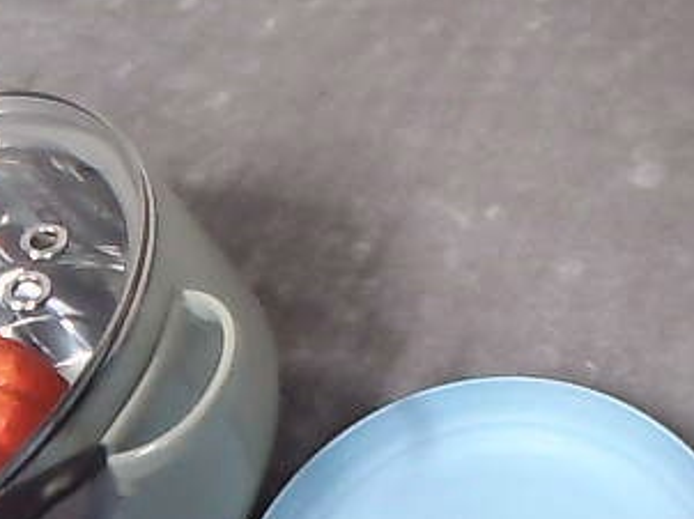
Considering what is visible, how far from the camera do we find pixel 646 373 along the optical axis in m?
0.422

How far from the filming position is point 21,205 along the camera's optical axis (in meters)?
0.477

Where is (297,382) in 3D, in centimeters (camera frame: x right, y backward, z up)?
(-2.3, -48.2, -5.7)

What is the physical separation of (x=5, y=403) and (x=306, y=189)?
0.217 metres

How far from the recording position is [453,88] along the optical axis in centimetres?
57.1

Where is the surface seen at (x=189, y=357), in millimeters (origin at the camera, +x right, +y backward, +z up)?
(-55, -368, -34)

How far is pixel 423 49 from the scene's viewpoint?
60.1 cm

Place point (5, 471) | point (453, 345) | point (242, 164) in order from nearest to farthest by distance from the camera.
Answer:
point (5, 471) → point (453, 345) → point (242, 164)

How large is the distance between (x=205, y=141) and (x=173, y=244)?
242 mm

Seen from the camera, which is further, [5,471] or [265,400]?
[265,400]

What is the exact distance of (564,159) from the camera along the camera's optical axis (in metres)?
0.511

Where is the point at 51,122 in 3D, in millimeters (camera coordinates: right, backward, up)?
(-122, -444, 57)

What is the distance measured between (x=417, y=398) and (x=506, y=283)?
0.083m

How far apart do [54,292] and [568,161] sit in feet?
0.836

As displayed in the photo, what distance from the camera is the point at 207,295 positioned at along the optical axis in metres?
0.369

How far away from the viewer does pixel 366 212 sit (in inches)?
21.10

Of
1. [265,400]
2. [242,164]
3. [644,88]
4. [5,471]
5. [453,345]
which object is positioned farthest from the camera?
[242,164]

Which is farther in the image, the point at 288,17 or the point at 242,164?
the point at 288,17

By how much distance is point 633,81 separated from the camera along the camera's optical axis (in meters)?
0.527

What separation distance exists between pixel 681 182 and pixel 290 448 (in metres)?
0.218

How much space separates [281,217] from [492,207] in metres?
0.117

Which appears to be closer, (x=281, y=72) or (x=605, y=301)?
(x=605, y=301)

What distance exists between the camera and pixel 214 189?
23.10 inches
